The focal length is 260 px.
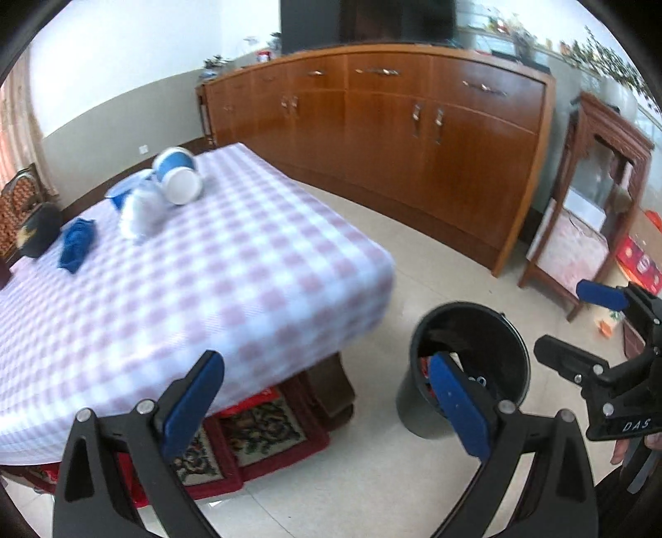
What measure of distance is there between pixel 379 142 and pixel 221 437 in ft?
3.523

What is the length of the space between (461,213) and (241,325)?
2.954 ft

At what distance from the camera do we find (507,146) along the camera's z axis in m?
0.540

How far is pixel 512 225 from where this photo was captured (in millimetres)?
668

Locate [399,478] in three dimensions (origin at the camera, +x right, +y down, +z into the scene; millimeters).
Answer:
(162, 417, 400)

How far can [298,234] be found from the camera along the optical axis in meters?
0.221

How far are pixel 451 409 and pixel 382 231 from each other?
3.246ft

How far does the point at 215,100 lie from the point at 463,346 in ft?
7.425

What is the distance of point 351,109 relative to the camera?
87.6 cm

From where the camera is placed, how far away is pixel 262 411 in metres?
0.434

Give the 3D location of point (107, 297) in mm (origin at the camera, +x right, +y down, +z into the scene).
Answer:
(-210, 15, 178)

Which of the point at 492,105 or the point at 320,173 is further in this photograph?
the point at 320,173

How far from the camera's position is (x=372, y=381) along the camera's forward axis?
0.575 meters

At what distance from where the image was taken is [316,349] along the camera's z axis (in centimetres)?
21.3

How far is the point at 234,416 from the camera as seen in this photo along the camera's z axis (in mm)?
422

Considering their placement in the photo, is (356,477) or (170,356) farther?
(356,477)

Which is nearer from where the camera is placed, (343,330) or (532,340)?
(343,330)
